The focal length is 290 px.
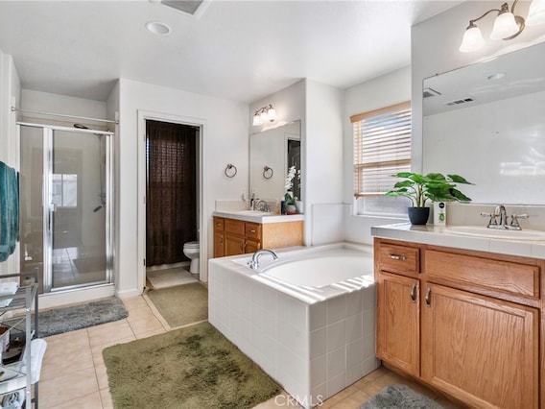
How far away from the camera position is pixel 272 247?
2.99 metres

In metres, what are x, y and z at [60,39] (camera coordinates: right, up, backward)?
(-1.64, 1.28, -2.35)

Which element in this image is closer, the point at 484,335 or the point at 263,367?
the point at 484,335

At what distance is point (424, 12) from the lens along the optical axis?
6.26 feet

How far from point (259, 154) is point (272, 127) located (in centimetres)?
40

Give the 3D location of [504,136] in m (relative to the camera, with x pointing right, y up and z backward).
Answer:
(1.40, 0.41, -1.72)

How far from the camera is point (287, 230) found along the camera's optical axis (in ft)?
10.1

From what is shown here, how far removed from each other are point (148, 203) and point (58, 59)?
6.97ft

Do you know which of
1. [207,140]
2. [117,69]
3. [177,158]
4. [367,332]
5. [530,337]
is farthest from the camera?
[177,158]

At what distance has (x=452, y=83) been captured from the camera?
1930mm

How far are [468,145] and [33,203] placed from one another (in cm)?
411

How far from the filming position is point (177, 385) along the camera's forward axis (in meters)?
1.73

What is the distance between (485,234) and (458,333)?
54 centimetres

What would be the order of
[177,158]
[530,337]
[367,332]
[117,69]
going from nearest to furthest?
[530,337]
[367,332]
[117,69]
[177,158]

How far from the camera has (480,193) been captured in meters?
1.81

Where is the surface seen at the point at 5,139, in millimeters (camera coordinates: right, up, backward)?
(-2293, 557, -2628)

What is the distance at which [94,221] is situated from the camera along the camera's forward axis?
11.4 ft

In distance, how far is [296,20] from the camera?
204cm

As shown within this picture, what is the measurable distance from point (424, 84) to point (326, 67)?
1031 mm

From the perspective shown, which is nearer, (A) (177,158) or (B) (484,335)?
(B) (484,335)

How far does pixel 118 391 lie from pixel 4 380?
0.65 m

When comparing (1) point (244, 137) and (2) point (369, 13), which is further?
(1) point (244, 137)

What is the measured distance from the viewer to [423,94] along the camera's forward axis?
206cm
